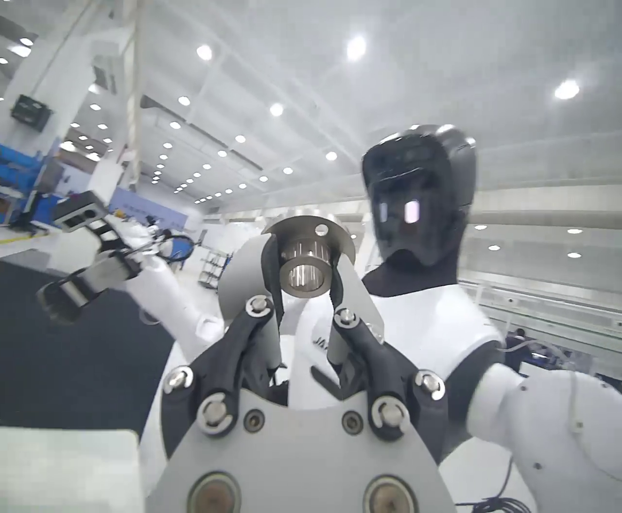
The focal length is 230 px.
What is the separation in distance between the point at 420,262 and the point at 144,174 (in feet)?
29.518

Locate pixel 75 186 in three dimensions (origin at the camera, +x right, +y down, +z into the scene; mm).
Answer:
(-5713, -1842, 5454)

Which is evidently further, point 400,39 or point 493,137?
point 493,137

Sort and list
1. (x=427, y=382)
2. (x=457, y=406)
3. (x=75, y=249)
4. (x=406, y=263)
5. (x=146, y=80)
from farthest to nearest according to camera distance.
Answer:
(x=146, y=80) > (x=75, y=249) > (x=406, y=263) > (x=457, y=406) > (x=427, y=382)

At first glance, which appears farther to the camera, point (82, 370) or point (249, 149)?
point (249, 149)

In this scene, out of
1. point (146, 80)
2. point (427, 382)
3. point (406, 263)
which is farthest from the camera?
point (146, 80)

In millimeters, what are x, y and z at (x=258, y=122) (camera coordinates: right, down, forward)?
(-1080, -3312, 5521)

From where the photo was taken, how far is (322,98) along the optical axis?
438.8cm

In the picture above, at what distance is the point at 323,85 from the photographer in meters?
4.141

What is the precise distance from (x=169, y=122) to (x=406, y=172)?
8.194 meters

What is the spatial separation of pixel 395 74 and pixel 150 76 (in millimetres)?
5438

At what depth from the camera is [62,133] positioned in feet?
14.051

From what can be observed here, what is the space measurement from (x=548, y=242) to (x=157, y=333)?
729.2 centimetres

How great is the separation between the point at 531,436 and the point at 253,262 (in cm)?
31.4

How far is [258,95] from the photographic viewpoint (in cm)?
479.2

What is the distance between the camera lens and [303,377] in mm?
367

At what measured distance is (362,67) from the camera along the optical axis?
3629 mm

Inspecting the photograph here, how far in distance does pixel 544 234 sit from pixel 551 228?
21.2 centimetres

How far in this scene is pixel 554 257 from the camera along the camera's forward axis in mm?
5083

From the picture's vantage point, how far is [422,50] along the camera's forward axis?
3.123 metres

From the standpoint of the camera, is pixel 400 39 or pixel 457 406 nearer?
pixel 457 406

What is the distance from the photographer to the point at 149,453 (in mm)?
1228

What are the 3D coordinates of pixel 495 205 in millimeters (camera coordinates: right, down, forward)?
(4088, -1147, 4738)
